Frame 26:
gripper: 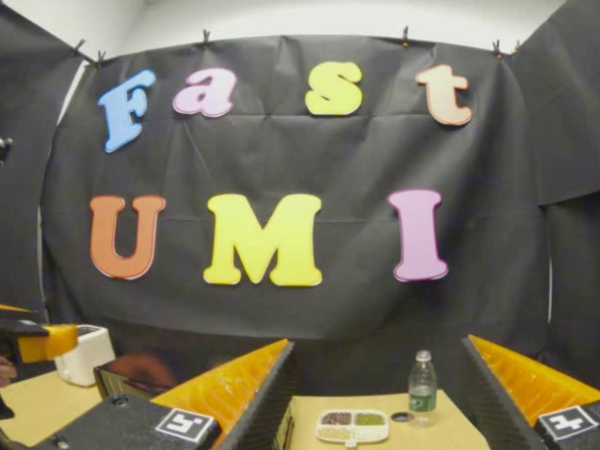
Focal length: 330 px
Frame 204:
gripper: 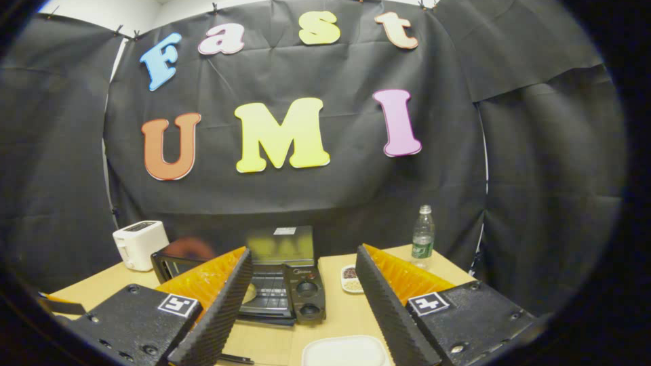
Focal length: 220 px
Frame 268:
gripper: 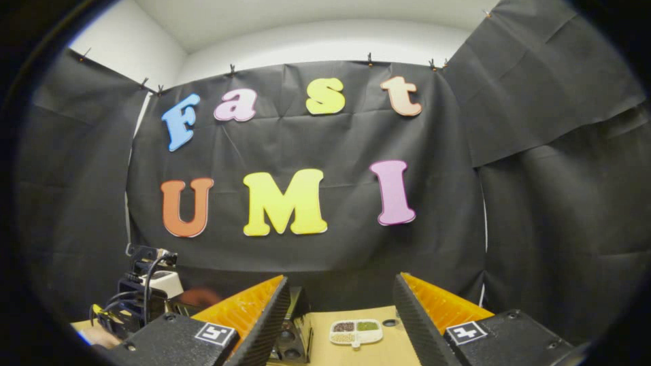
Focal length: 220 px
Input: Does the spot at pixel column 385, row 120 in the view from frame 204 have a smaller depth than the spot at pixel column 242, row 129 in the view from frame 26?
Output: yes
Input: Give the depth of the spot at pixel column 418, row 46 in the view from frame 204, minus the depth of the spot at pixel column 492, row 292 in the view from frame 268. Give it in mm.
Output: 140 millimeters
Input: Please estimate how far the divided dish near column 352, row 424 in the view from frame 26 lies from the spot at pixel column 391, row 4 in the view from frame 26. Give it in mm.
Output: 1845 millimeters
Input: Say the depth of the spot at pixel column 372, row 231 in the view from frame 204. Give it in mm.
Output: 819 millimeters
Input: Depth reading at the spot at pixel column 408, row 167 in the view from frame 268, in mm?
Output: 893 millimeters
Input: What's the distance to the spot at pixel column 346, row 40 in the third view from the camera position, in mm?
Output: 1244 millimeters
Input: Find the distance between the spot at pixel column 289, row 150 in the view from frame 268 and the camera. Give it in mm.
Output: 966 millimeters
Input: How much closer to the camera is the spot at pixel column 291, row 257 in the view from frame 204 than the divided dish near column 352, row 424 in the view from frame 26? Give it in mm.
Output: 230 millimeters
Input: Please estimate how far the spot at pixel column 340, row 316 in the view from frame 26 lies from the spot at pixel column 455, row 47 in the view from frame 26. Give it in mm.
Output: 1208 millimeters
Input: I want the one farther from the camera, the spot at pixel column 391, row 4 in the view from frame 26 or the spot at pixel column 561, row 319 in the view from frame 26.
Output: the spot at pixel column 391, row 4 in the view from frame 26
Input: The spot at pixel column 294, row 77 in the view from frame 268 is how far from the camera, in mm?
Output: 1073 millimeters
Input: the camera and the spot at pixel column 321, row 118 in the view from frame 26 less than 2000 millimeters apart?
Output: yes
